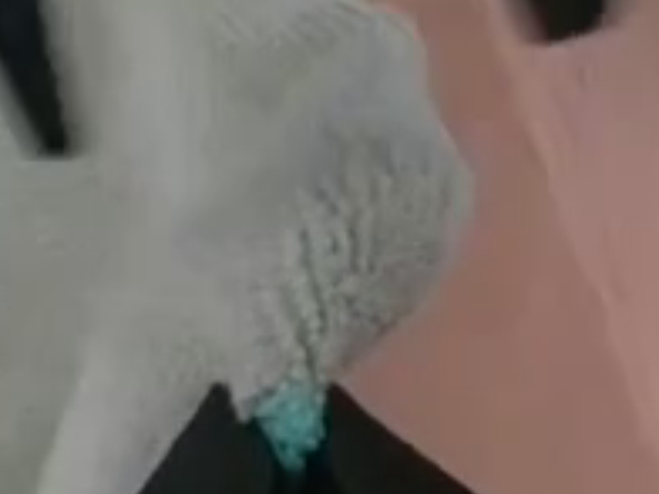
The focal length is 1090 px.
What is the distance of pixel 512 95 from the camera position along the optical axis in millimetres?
216

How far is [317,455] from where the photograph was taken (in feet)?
0.291

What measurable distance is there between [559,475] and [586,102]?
0.072 meters

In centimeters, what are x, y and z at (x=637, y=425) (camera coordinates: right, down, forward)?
(5.3, 3.1, 19.9)

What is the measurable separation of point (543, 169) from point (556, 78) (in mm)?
19

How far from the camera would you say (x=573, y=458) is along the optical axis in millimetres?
196

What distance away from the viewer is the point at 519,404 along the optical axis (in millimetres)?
198

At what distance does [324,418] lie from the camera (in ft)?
0.317

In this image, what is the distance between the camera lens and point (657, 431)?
20.0cm

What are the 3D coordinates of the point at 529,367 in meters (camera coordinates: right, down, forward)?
(0.035, 0.022, 0.200)

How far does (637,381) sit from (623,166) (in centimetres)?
4.1

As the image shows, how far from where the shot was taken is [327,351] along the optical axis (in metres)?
0.108

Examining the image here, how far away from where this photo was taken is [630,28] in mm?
224

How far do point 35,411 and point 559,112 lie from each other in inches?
4.47

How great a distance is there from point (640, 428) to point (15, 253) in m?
0.115

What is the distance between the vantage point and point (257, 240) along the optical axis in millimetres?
116

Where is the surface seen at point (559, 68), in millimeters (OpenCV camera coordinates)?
(44, -35, 219)
